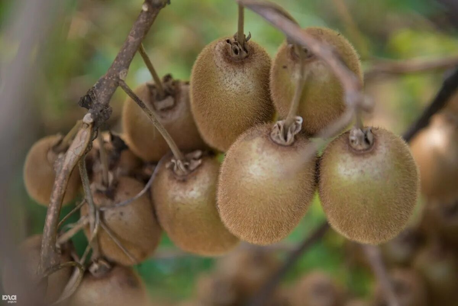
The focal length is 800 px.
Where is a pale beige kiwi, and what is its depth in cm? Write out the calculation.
Location: (265, 186)
Edge pixels: (252, 243), (271, 123)
Size in pixels = √((271 − 252)² + (243 − 123)²) = 121 px
Real size ≈ 6.1 cm
Distance from the camera = focal length × real size / size in pixels = 800 × 6.1 / 121 = 40.3 cm
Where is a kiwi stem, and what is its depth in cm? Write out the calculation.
Location: (89, 201)
Edge pixels: (83, 156), (97, 256)
Size in pixels = √((97 − 83)² + (256 − 156)²) = 101 px
Real size ≈ 5.6 cm
Distance from the camera = focal length × real size / size in pixels = 800 × 5.6 / 101 = 44.4 cm
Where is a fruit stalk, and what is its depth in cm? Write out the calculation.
Location: (154, 121)
Edge pixels: (121, 80), (184, 159)
Size in pixels = √((184 − 121)² + (159 − 80)²) = 101 px
Real size ≈ 5.6 cm
Distance from the camera = focal length × real size / size in pixels = 800 × 5.6 / 101 = 44.4 cm
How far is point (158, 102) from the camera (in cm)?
47.9
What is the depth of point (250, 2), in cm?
37.6
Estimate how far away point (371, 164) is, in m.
0.391
